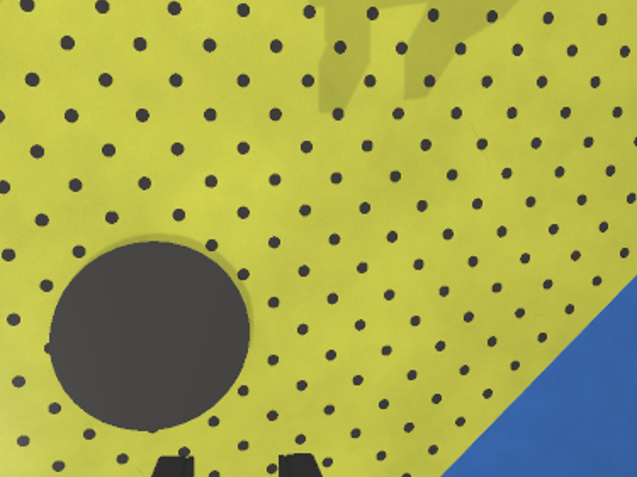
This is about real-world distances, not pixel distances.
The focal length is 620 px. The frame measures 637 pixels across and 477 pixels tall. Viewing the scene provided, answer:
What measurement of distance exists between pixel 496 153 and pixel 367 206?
2.60 inches

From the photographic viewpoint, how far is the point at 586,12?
0.962ft

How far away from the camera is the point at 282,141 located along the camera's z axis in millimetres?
262

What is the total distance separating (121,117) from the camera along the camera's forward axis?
0.239 metres

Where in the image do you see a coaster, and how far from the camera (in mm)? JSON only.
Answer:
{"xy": [148, 336], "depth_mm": 259}

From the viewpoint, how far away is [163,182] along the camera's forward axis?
0.250 m

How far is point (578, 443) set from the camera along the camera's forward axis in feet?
4.815

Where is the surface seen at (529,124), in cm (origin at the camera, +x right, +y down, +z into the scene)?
(9.6, -5.3, 29.7)

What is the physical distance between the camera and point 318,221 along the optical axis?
0.276m

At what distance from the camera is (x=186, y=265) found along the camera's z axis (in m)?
0.257

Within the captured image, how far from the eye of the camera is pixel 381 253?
28.9cm

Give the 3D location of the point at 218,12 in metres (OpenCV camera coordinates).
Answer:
(-0.040, -0.091, 0.242)
